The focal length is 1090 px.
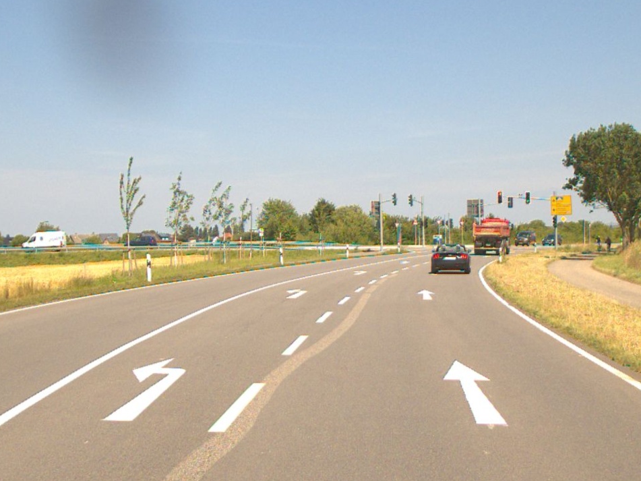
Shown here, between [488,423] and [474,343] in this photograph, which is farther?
[474,343]

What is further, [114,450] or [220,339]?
[220,339]

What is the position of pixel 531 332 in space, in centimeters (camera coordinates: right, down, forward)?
(343, 143, 1772)

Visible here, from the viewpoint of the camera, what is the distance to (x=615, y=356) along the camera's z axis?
46.5 ft

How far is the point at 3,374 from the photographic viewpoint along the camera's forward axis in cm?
1203

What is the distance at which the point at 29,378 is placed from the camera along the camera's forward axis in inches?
462

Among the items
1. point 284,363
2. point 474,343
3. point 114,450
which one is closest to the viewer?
point 114,450

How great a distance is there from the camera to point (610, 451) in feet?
25.8

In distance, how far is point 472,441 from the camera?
814 centimetres

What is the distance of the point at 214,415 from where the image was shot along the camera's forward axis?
30.3ft

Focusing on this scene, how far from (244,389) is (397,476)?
4010 mm

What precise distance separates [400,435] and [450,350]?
660cm

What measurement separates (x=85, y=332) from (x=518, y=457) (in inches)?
444

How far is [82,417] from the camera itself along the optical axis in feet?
30.3

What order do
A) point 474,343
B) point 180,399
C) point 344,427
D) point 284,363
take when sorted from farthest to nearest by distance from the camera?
point 474,343 > point 284,363 > point 180,399 > point 344,427

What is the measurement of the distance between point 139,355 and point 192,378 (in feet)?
8.36

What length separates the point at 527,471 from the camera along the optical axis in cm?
721

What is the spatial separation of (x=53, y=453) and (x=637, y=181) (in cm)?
7568

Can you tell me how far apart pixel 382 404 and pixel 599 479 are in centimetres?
322

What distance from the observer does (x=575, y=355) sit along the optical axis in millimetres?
14282

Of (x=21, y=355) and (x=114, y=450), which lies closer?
(x=114, y=450)

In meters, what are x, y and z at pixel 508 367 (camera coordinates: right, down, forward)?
(2.23, 1.43, 12.92)

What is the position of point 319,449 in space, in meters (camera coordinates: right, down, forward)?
(-0.01, 1.42, 7.77)
